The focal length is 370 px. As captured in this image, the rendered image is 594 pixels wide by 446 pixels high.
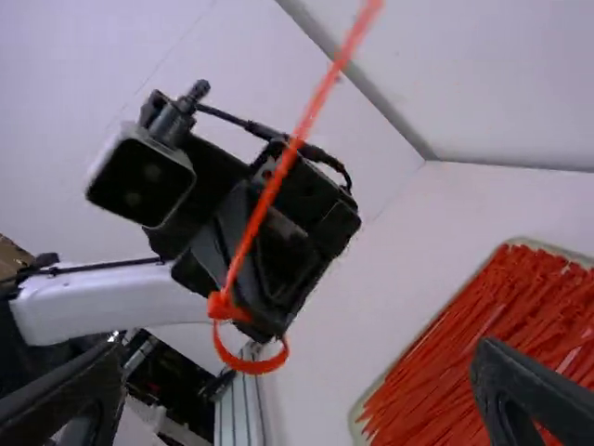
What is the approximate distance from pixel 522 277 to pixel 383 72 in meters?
0.508

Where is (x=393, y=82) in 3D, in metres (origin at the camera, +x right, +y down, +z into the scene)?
(0.203, -0.308, 0.770)

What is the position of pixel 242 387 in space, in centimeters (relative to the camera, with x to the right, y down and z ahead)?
(-12.3, 35.4, 80.1)

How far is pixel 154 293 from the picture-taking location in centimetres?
30.2

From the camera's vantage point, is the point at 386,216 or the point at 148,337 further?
the point at 148,337

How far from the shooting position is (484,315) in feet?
1.543

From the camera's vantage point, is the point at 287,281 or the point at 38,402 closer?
the point at 38,402

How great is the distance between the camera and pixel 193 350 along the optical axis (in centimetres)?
91.7

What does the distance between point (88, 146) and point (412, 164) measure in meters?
0.753

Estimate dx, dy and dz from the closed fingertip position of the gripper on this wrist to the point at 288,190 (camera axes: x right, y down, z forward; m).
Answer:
(-0.006, -0.055, 0.111)

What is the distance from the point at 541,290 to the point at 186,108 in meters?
0.444

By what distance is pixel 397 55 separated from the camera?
0.676 meters

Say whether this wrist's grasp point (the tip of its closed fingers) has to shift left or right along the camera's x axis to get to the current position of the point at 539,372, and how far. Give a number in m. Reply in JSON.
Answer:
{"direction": "right", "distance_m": 0.047}

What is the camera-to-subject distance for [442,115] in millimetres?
732

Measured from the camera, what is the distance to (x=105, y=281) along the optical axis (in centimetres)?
29.9

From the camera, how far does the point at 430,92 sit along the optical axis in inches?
27.36

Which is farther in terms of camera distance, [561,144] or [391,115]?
[391,115]

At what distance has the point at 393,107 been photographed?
2.851ft

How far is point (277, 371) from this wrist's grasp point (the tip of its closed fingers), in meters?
0.759

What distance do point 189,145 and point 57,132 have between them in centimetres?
72.5

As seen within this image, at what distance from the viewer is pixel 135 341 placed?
178.5 centimetres

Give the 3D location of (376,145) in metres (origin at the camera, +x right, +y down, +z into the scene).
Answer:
(0.192, -0.202, 0.897)

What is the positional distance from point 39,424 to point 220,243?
4.76 inches

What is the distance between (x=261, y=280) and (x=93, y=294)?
21.1 centimetres

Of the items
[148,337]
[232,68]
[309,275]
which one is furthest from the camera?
[148,337]

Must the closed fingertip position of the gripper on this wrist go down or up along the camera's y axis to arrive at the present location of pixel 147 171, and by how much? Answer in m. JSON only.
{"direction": "up", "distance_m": 0.063}

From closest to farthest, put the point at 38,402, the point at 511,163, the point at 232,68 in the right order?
1. the point at 38,402
2. the point at 511,163
3. the point at 232,68
